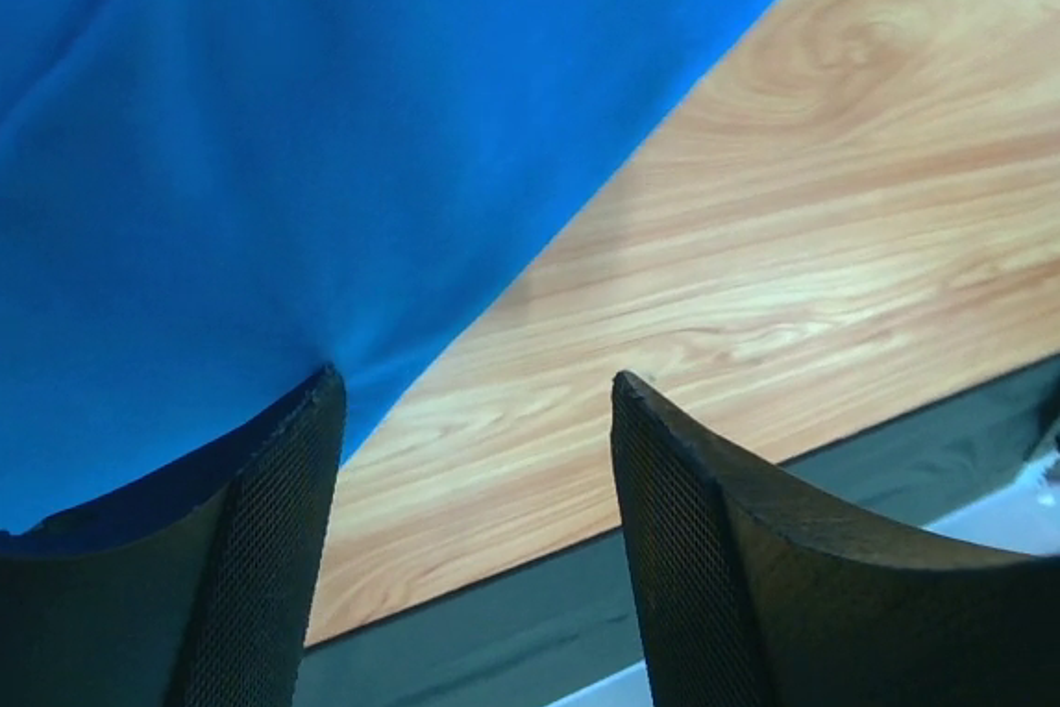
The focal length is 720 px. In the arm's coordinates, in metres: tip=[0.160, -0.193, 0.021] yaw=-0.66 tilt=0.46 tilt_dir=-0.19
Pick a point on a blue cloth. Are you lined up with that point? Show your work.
Blue cloth: pixel (239, 111)
Going straight down, the gripper lands at: (449, 348)
Error right in the picture: about -0.033 m
Error up in the picture: about 0.062 m
Picture right, in the arm's axes = (cos(yaw), sin(yaw)) = (cos(-0.66), sin(-0.66)) = (0.790, -0.613)
Picture up, in the arm's axes = (-sin(yaw), cos(yaw)) = (0.613, 0.790)
Move = error right * picture right + error up * picture up = -0.033 * (0.790, -0.613) + 0.062 * (0.613, 0.790) = (0.012, 0.069) m
New position = tip + move = (0.160, -0.193) + (0.012, 0.069) = (0.172, -0.124) m
Length of the move = sqrt(0.012^2 + 0.069^2) = 0.070 m
Lined up (within 0.02 m)? 0.070 >= 0.02, so no
